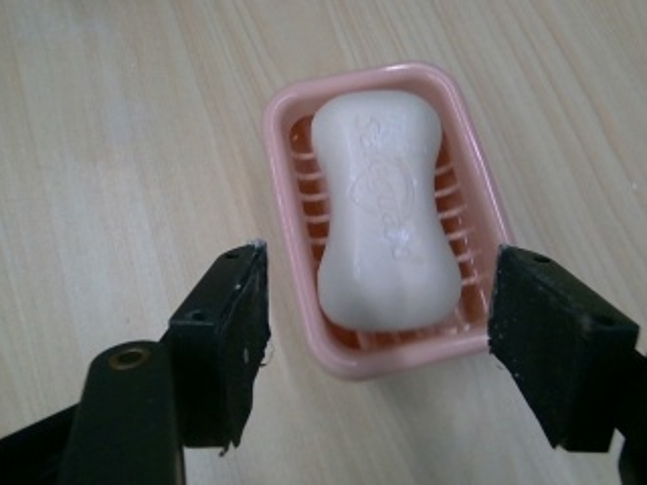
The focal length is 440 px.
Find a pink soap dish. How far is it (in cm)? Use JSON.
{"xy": [360, 356], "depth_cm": 14.9}
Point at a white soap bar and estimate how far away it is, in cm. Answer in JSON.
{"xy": [389, 281], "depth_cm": 14.2}
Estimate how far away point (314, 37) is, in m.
0.223
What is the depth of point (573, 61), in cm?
22.1
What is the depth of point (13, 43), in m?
0.222
